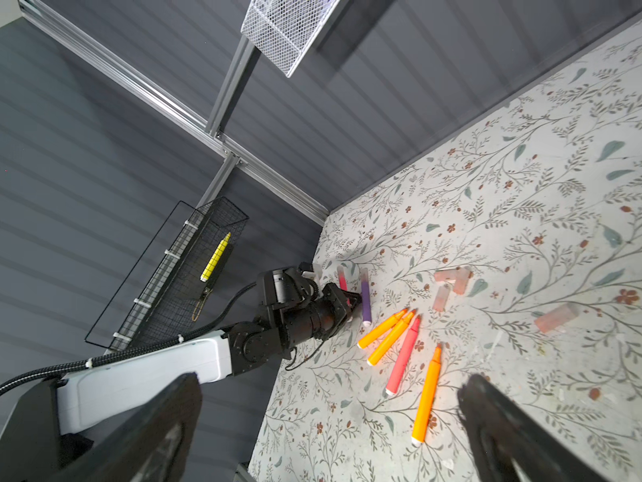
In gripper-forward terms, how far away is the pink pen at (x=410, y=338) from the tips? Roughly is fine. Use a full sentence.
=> The approach-axis offset between the TCP and the pink pen at (x=410, y=338) is 251 mm.
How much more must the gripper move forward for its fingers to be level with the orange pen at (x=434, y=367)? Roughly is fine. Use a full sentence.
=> The along-axis distance from the fingertips to the orange pen at (x=434, y=367) works out to 194 mm.
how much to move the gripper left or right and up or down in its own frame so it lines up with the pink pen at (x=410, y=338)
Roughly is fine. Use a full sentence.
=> In the gripper frame, pointing the fingers straight at the pink pen at (x=410, y=338) calls for a shift of 130 mm right and 243 mm down.
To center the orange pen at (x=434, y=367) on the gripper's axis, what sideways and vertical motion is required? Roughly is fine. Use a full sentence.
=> To line the gripper up with the orange pen at (x=434, y=367) in its own frame, it should move 148 mm right and 235 mm down.
